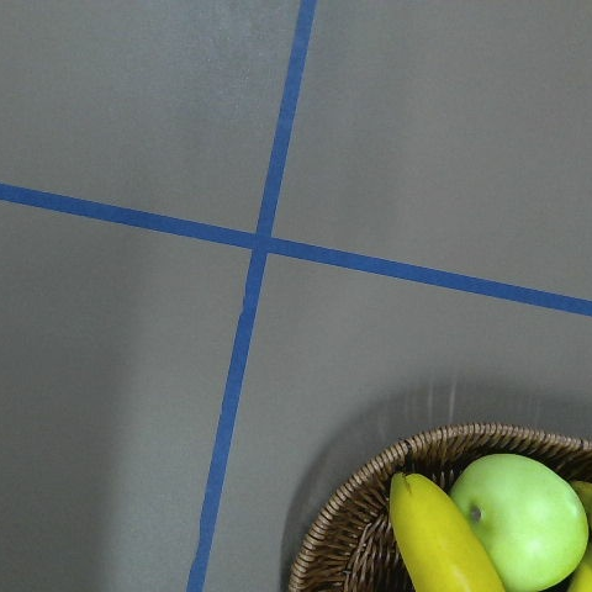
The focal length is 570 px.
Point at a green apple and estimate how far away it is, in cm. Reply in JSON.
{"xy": [523, 512], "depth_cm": 29.8}
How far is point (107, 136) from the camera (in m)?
0.355
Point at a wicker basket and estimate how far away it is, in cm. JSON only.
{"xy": [348, 554], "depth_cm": 35.4}
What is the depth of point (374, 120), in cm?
36.7
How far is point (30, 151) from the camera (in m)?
0.352
